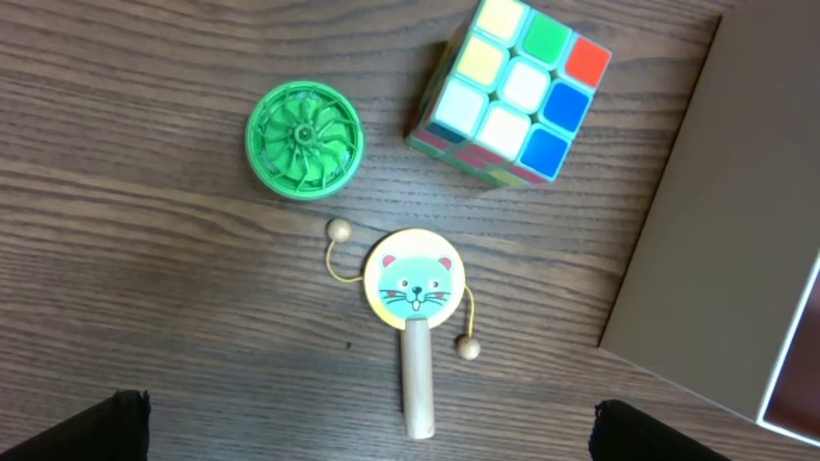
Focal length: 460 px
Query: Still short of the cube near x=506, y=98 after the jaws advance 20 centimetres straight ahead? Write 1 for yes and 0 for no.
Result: 0
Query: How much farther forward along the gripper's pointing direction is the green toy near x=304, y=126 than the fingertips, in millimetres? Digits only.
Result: 129
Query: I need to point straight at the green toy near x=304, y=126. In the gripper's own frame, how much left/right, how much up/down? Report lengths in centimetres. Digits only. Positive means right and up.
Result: [-2.9, 3.5]
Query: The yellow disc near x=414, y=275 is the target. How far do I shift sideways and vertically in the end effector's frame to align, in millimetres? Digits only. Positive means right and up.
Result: [20, -35]
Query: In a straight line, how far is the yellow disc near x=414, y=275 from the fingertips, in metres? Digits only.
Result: 0.131
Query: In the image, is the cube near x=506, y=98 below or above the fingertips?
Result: above
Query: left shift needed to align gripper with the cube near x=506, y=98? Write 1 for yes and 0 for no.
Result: 0
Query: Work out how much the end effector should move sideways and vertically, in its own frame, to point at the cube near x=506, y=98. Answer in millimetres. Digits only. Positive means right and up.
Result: [51, 49]
